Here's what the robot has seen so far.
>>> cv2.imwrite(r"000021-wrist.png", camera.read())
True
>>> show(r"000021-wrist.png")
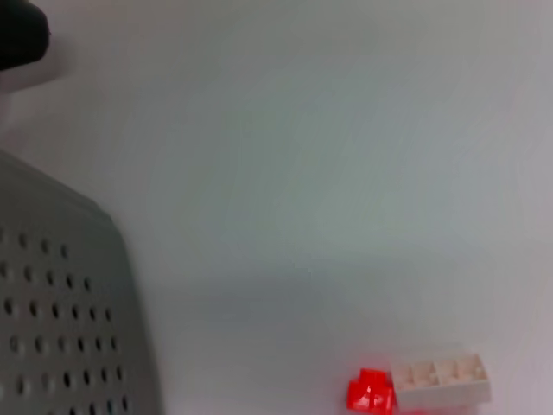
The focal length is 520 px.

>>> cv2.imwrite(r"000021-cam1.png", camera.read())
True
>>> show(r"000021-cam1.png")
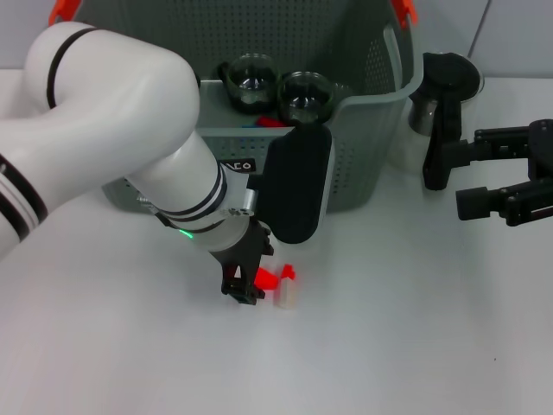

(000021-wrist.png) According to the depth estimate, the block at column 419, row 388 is 0.179 m from the camera.
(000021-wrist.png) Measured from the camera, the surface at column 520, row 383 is 0.186 m away.
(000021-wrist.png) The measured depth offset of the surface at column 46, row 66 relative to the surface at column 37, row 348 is 0.117 m.
